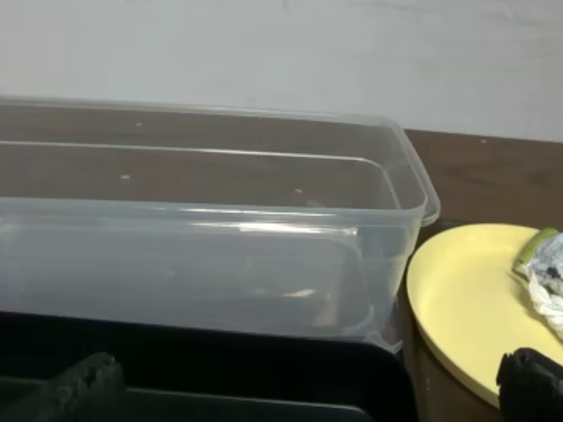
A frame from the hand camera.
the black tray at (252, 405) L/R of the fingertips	Left.
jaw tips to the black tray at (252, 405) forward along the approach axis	12.4 centimetres.
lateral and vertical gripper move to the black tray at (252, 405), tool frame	Left 3.1 centimetres and down 14.7 centimetres.
